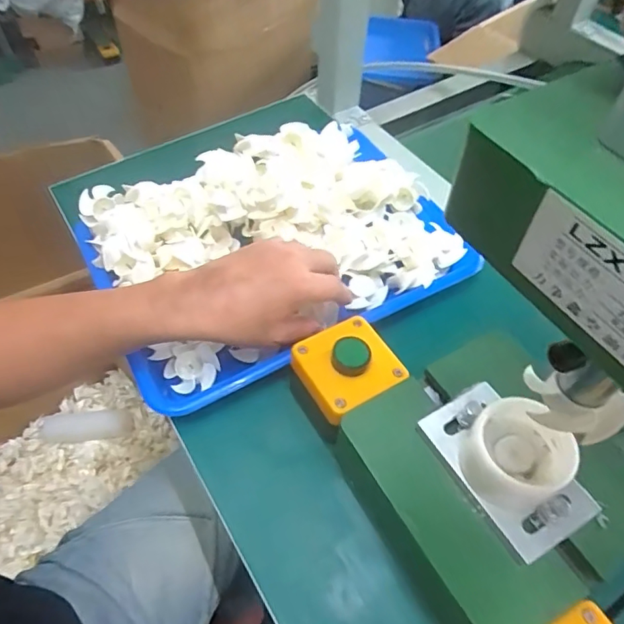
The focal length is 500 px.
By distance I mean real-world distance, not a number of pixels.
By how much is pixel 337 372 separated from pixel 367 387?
24 millimetres

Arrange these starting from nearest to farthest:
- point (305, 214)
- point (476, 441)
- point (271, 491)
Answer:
1. point (476, 441)
2. point (271, 491)
3. point (305, 214)

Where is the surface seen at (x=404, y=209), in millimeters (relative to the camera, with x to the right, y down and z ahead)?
(95, -105, 525)

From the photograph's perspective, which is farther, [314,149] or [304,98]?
[304,98]

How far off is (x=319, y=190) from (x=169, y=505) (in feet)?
1.192

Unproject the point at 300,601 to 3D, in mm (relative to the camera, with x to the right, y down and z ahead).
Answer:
(-8, 195, 339)

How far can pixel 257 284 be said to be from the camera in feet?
1.186

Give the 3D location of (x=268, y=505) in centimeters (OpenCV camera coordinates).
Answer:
(-3.3, 14.7, 37.9)

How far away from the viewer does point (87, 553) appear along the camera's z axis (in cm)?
49.1

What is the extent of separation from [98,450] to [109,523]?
47.2 cm

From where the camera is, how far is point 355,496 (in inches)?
14.94

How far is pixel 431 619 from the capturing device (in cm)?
33.3

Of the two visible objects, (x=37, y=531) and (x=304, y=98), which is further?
(x=37, y=531)

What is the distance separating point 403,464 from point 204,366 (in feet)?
0.582

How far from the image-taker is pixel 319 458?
398 mm

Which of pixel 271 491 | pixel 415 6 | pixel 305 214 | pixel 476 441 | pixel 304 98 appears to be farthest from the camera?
pixel 415 6

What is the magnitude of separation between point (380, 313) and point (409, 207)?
0.458ft

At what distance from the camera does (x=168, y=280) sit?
36.0 centimetres

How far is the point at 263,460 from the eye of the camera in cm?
39.9

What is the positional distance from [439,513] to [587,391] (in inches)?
5.11

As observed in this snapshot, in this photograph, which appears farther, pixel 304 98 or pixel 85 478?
pixel 85 478

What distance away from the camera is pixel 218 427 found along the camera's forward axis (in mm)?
410

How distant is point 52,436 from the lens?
37.57 inches
